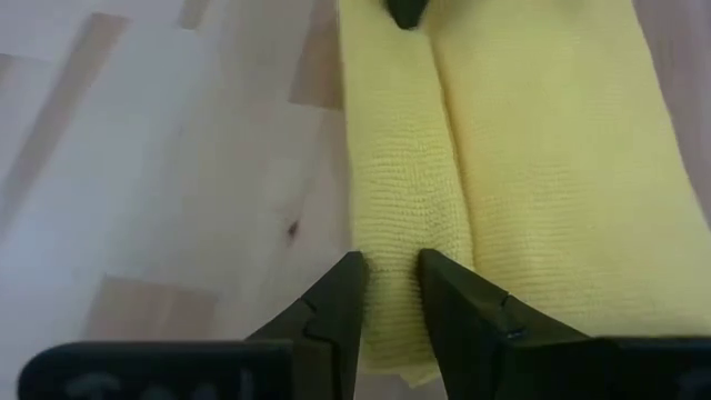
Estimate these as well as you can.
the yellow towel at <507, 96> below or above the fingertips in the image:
above
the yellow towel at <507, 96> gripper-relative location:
right 4.3 centimeters, up 4.6 centimeters, forward 3.7 centimeters
